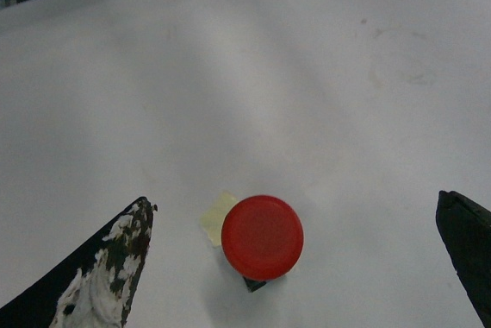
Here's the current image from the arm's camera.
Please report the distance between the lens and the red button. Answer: Its depth is about 15.7 centimetres.
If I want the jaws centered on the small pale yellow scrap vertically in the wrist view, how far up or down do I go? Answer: About 9.7 centimetres down.
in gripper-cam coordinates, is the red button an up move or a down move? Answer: Head down to aim at the red button.
